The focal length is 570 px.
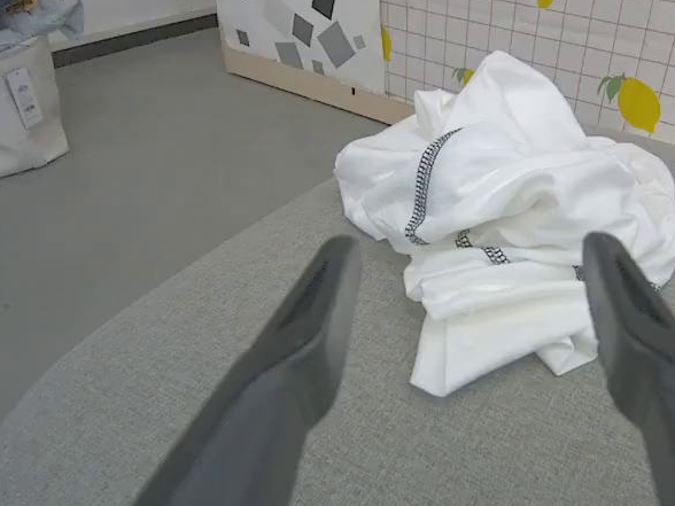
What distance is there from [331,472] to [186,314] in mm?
150

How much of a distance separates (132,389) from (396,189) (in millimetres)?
172

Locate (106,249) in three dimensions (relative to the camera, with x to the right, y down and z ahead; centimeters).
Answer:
(-39.9, -1.0, 108.3)

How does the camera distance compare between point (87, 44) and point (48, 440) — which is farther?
point (87, 44)

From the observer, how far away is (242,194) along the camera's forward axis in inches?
46.84

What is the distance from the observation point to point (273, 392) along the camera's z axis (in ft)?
0.27

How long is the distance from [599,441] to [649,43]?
0.86 m

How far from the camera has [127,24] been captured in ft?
6.05

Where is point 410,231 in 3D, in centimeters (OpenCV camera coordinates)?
(4.1, -1.3, 31.2)

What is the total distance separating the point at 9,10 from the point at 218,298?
1082mm

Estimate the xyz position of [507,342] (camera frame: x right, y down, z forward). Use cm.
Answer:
(8.2, 4.4, 26.6)

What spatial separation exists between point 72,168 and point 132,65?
0.65 meters

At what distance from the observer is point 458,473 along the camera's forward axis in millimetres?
237

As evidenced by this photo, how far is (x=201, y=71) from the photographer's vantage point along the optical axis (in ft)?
5.80

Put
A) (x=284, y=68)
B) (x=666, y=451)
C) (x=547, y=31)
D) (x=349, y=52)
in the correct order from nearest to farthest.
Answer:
(x=666, y=451)
(x=547, y=31)
(x=349, y=52)
(x=284, y=68)

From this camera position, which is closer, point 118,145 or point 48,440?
point 48,440

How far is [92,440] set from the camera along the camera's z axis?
0.969ft

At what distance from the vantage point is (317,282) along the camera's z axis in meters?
0.10

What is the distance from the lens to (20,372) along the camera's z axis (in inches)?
34.43

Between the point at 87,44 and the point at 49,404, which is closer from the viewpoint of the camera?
the point at 49,404

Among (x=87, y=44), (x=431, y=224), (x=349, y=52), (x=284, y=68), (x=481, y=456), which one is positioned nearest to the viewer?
(x=481, y=456)

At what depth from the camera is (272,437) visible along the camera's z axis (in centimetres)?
7.7

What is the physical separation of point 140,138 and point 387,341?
1.27 metres
